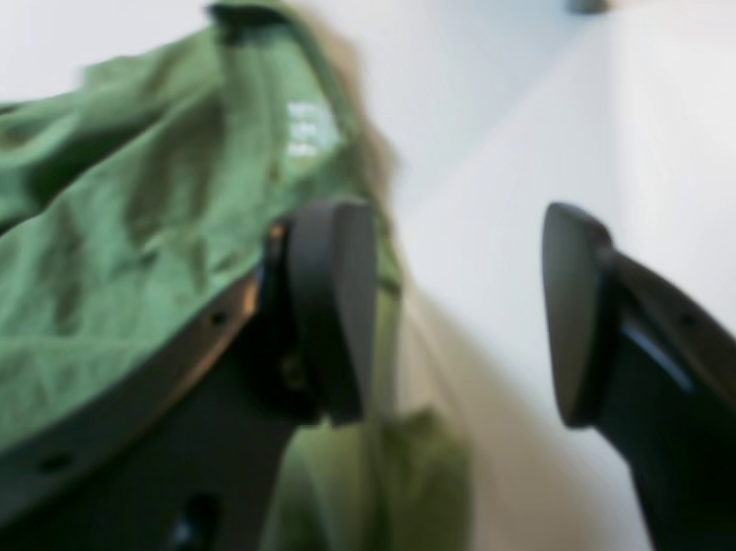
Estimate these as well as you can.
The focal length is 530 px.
Operator: Let me know the depth of point (459, 277). Use a full sentence.
Robot: The camera is separated from point (459, 277) by 10.2 in.
Operator: What distance is point (595, 97) from the camera at? Use a full sentence.
Robot: Point (595, 97) is at a depth of 11.0 in.
Operator: quick q: point (592, 195) under 6 in from the cam?
Robot: no
Operator: From this vantage point, how far off is point (631, 82)? Use a full sentence.
Robot: Seen from the camera, point (631, 82) lies at a depth of 10.8 in.
